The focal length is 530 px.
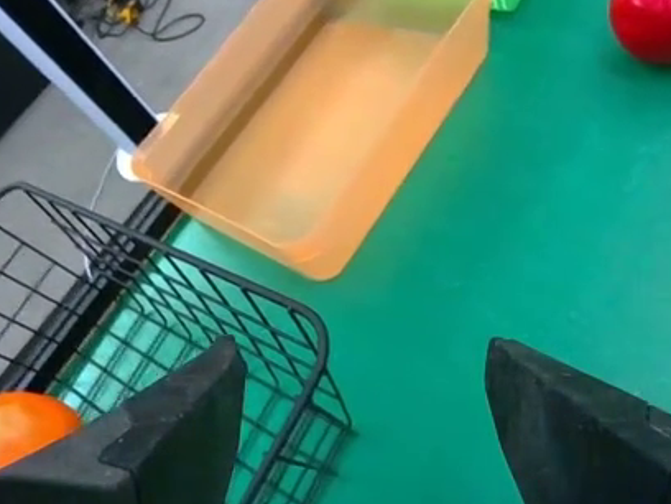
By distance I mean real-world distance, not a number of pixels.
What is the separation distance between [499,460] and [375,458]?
0.068m

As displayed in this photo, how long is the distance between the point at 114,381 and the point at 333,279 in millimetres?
187

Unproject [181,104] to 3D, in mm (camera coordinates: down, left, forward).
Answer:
(-119, 125, 431)

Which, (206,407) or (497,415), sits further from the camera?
(497,415)

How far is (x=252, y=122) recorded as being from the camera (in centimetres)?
48.3

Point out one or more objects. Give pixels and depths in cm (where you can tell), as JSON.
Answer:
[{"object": "tan tray", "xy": [331, 122], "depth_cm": 45.0}, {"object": "black wire basket", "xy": [201, 297]}]

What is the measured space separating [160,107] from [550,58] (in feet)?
6.167

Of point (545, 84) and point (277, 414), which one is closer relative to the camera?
point (277, 414)

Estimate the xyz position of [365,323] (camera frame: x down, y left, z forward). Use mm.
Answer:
(47, -19, 350)

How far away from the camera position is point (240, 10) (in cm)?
215.1

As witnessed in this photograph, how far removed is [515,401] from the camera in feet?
0.303

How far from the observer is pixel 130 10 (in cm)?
244.0

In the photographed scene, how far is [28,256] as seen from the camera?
6.149ft

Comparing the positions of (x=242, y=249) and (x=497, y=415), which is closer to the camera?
(x=497, y=415)

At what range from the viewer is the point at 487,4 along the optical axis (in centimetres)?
38.2

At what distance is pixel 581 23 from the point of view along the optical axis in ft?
1.344

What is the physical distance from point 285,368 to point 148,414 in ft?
0.947

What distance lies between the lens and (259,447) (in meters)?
0.333
